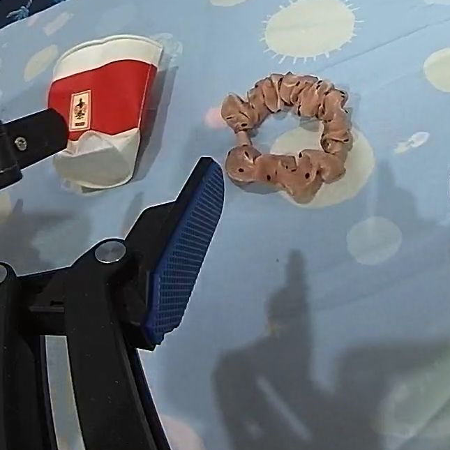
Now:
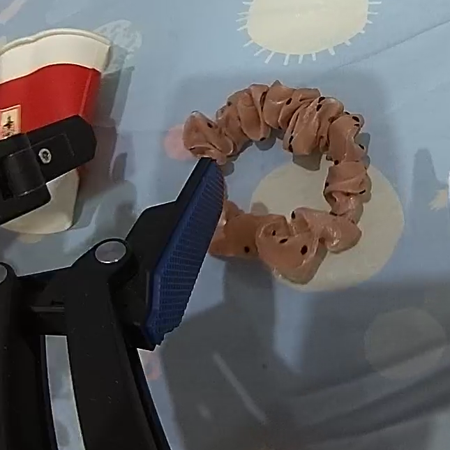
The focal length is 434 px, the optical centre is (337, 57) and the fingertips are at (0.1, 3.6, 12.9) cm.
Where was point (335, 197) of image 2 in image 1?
[328, 143]
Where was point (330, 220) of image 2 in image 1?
[324, 158]
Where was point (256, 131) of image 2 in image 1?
[275, 104]
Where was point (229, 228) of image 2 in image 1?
[257, 163]
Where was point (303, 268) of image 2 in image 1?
[306, 187]
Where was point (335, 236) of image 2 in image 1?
[327, 169]
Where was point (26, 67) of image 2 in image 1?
[96, 62]
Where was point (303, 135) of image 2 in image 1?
[307, 104]
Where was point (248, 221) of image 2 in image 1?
[270, 159]
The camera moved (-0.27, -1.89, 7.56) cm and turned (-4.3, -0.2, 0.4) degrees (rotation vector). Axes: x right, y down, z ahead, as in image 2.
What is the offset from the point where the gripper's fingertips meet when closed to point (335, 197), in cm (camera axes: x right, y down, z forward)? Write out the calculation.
Match in image 1: (328, 143)
Lens distortion: small
Without the rotation = (328, 143) rotated by (4.3, 0.2, -0.4) degrees = (330, 110)
Parallax in y = 110 - 197 = -87 px
Pixels from centre = 110 - 57 = 53 px
Depth = (focal length * move down - pixels from centre * move ahead) / parallax = (434 * (-1.89) - 53 * 7.56) / (-87) = (-820.26 - 400.68) / (-87) = -1220.94 / (-87) = 14.0 cm
Right of the camera ≈ -0.1 cm
Down from the camera ≈ 4.7 cm
Offset = (right, down, depth) - fingertips = (-0.1, 4.7, 14.0) - (0.1, 3.6, 12.9) = (-0.2, 1.1, 1.1) cm
Would the fingertips close on that exact spot? maybe
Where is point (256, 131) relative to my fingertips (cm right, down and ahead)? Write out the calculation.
Match in image 1: (275, 104)
Lens distortion: small
Without the rotation = (275, 104) rotated by (4.3, 0.2, -0.4) degrees = (277, 72)
Parallax in y = 72 - 131 = -59 px
Pixels from centre = 72 - 57 = 15 px
Depth = (focal length * move down - pixels from centre * move ahead) / parallax = (434 * (-1.89) - 15 * 7.56) / (-59) = (-820.26 - 113.4) / (-59) = -933.66 / (-59) = 15.8 cm
Right of the camera = (x - centre x) * depth / focal length = (256 - 337) * 15.8 / 434 = -2.9 cm
Down from the camera = (y - centre y) * depth / focal length = (131 - 57) * 15.8 / 434 = 2.7 cm
Offset = (right, down, depth) - fingertips = (-2.9, 2.7, 15.8) - (0.1, 3.6, 12.9) = (-3.0, -0.9, 2.9) cm
Would the fingertips close on that exact spot? no
